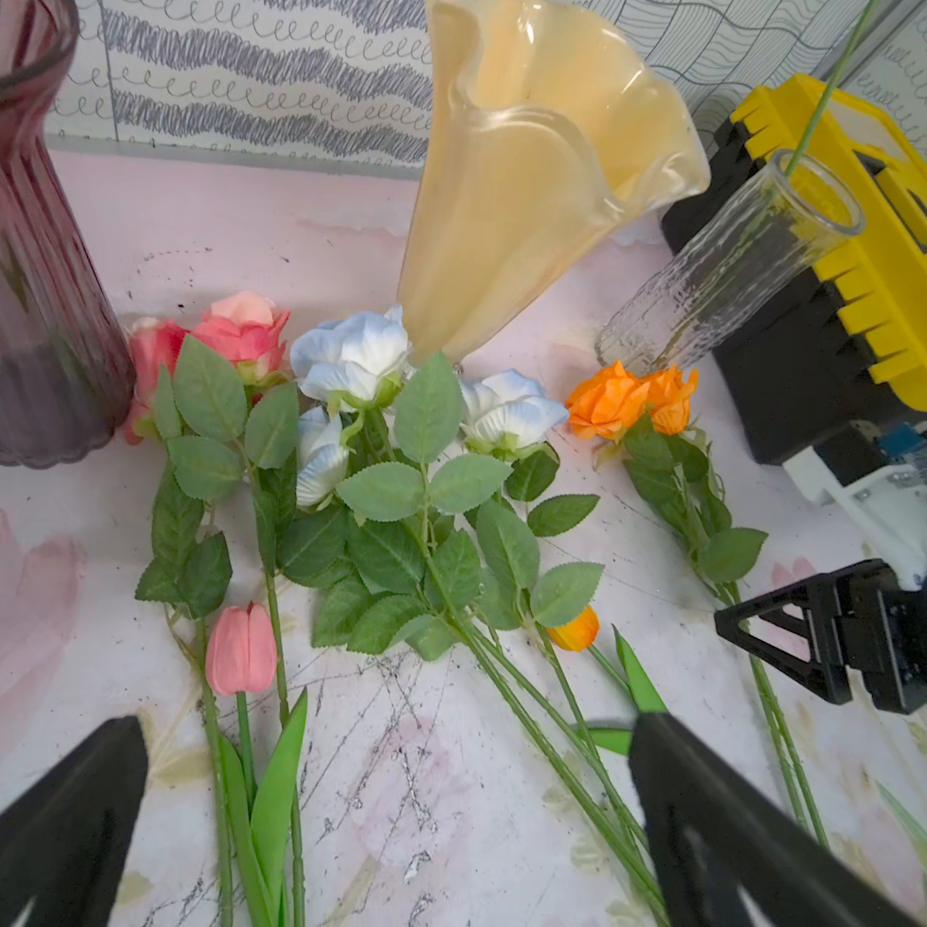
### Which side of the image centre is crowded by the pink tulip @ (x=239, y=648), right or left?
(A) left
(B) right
(A) left

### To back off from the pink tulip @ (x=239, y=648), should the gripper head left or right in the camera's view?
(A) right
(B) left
(A) right

